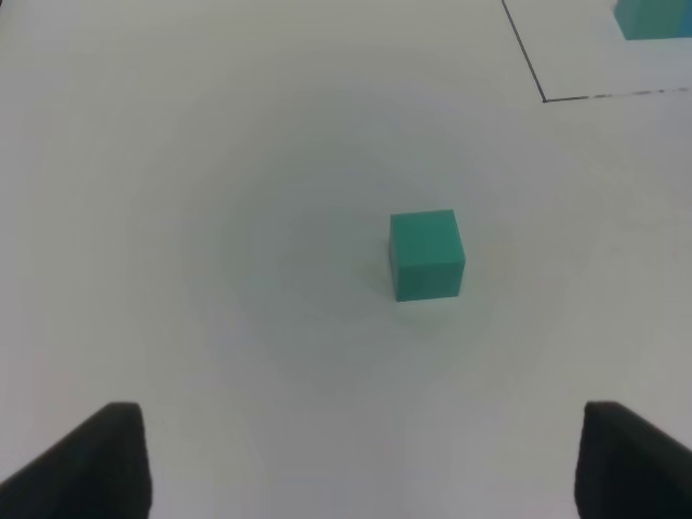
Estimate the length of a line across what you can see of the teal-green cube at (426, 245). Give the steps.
Physical span ≈ 5.5 cm
Endpoints: (423, 212), (431, 298)
Span in the image = sqrt((431 - 423)^2 + (298 - 212)^2) = 86 px
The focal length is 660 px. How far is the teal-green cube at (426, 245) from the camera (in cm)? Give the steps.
Depth = focal length * physical span / span in the image = 660 * 5.5 / 86 = 42.2 cm
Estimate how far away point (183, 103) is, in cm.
53.7
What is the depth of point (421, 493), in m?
0.354
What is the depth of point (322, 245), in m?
0.451
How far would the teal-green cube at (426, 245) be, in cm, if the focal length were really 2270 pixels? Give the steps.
Depth = focal length * physical span / span in the image = 2270 * 5.5 / 86 = 145.2 cm
